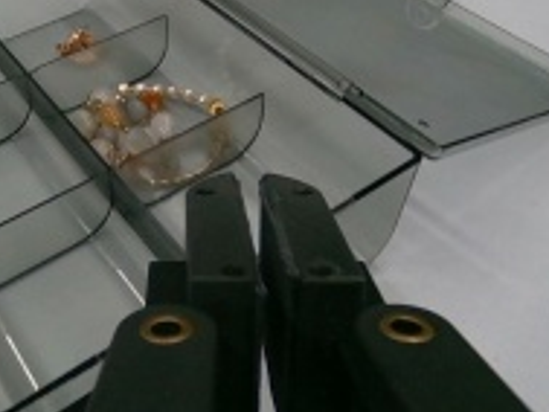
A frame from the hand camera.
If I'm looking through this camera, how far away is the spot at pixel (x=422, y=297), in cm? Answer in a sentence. The spot at pixel (x=422, y=297) has a depth from the camera of 19.5 cm.
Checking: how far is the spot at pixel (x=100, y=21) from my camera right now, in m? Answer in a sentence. The camera sees the spot at pixel (x=100, y=21) at a depth of 0.272 m.
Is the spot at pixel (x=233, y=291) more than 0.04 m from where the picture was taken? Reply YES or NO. YES
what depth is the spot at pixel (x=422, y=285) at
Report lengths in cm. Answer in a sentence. Seen from the camera, the spot at pixel (x=422, y=285) lies at a depth of 19.8 cm.
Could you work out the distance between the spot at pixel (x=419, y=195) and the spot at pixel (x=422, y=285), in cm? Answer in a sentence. The distance separating the spot at pixel (x=419, y=195) and the spot at pixel (x=422, y=285) is roughly 3.6 cm.
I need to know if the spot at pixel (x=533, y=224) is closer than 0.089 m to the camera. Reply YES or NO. NO
